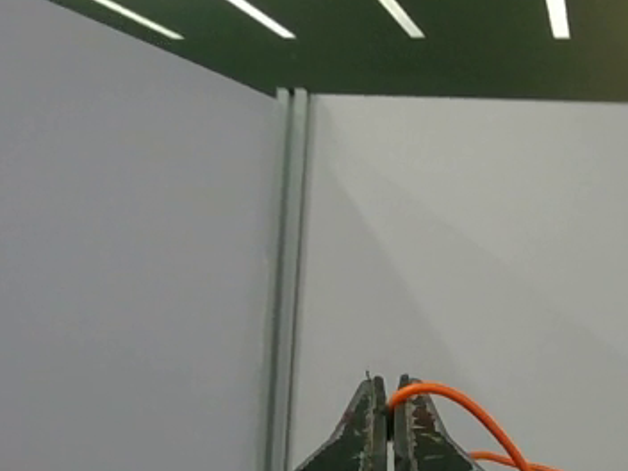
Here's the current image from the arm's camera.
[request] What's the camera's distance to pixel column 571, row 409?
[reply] 65.6 cm
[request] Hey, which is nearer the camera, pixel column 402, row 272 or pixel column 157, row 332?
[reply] pixel column 157, row 332
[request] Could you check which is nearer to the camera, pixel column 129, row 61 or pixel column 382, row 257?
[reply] pixel column 129, row 61
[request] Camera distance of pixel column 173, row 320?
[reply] 62.9 cm
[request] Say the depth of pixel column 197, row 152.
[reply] 65.2 cm
